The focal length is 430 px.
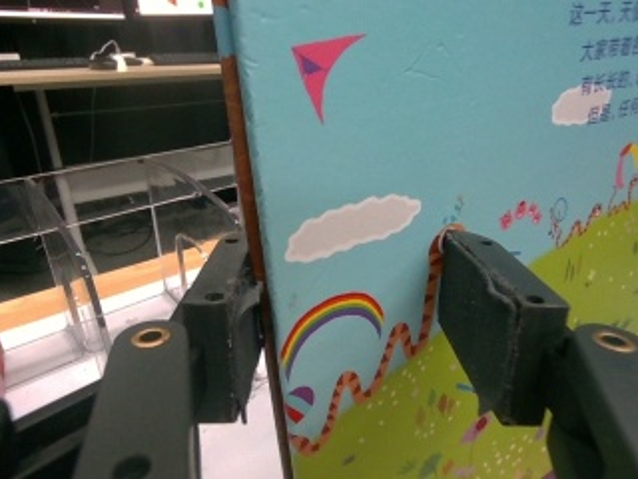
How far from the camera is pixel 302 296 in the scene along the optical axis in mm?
84

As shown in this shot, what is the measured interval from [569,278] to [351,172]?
0.12m

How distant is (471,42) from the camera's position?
0.292 feet

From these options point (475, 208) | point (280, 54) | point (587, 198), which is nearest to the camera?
point (280, 54)

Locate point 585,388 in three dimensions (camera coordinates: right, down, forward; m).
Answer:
(0.037, 0.021, 0.061)

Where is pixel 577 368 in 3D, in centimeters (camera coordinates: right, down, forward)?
(3.8, 1.9, 6.4)

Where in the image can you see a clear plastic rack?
[86,250]

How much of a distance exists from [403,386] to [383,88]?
7.2 centimetres

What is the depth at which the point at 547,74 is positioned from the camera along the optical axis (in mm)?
103

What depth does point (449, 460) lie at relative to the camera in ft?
0.47

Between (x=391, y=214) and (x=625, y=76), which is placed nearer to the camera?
(x=391, y=214)

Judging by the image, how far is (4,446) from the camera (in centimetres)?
5.3

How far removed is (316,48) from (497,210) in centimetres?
6.4

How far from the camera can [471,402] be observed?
141mm

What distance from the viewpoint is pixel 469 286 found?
0.285ft

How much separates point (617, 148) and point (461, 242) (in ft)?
0.29

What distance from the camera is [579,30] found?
0.349 ft

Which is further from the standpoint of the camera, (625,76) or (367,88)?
(625,76)

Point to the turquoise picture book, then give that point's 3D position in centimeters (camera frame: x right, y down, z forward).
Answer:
[507,198], at (4.8, -1.0, 11.1)
